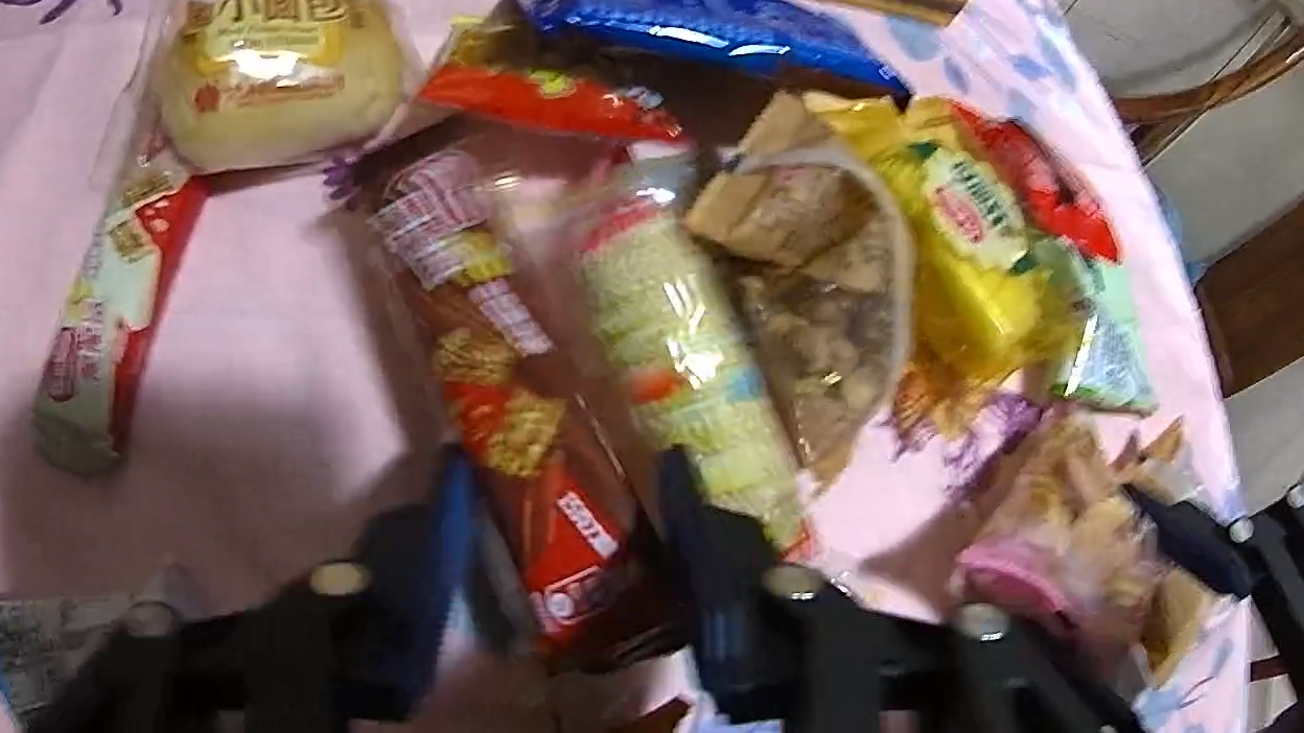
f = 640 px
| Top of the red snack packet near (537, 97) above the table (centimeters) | 3.0 |
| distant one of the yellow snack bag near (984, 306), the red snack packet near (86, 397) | yellow snack bag |
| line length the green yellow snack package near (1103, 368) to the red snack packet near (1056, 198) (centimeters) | 6.3 |
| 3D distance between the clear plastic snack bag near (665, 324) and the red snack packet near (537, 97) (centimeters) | 7.1 |
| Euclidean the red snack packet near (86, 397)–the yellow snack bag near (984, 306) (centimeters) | 23.7 |
